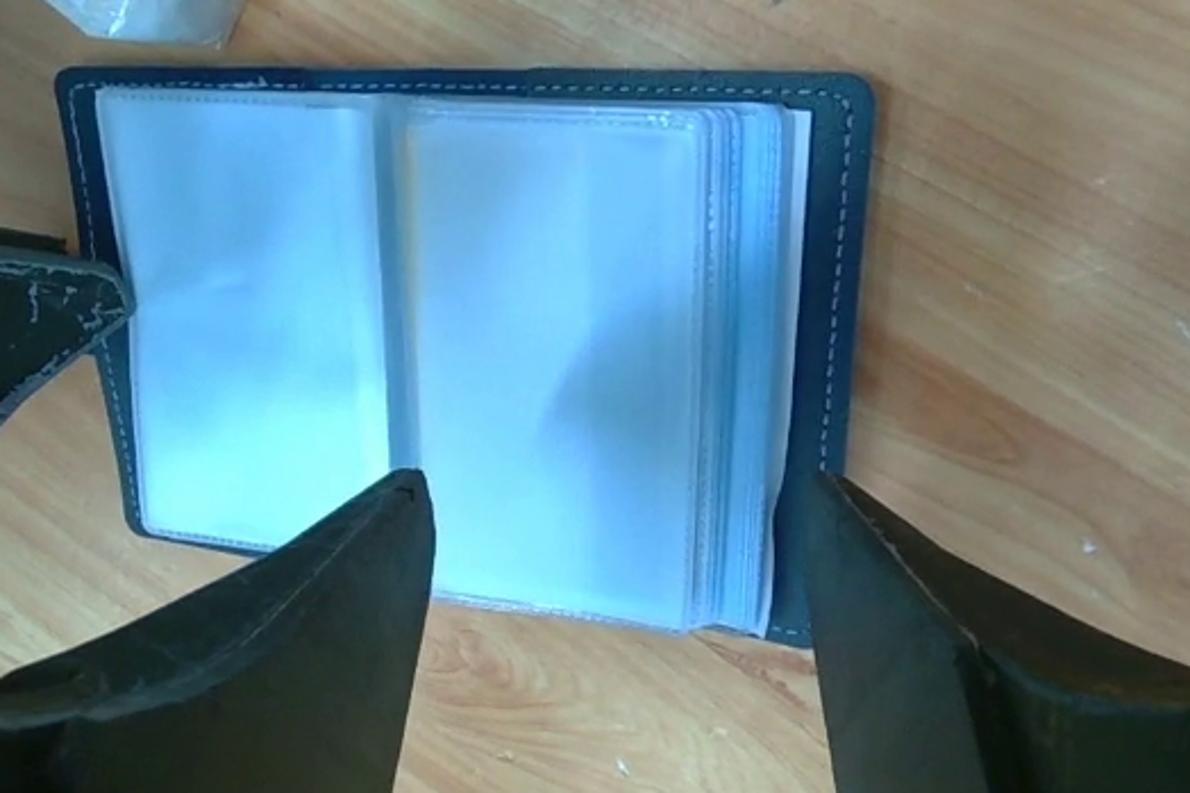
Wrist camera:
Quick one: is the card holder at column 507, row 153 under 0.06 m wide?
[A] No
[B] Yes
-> A
